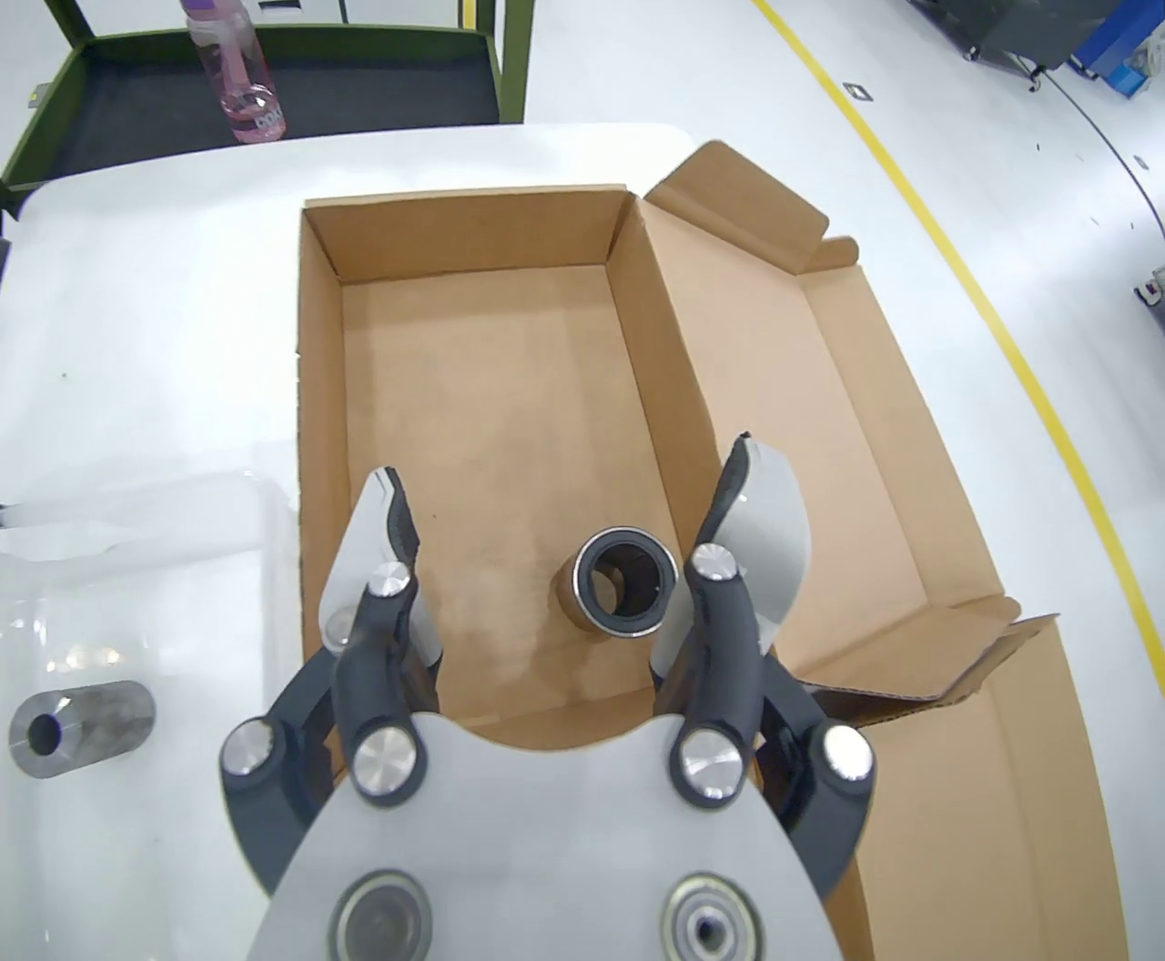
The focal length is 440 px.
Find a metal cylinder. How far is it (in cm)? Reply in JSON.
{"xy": [624, 601], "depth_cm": 25.7}
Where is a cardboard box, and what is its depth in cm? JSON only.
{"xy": [556, 361], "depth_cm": 31.3}
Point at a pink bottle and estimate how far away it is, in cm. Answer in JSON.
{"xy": [224, 38], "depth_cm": 46.8}
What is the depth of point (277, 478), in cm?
26.9
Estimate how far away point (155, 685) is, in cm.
22.5
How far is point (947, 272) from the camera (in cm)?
136.8
